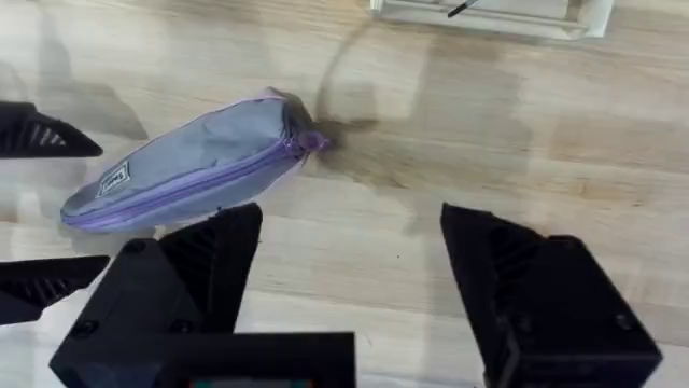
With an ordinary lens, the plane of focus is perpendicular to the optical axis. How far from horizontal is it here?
About 17°
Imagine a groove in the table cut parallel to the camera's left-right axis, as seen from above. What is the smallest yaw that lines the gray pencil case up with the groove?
About 26°
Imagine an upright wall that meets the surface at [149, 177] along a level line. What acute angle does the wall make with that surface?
About 45°
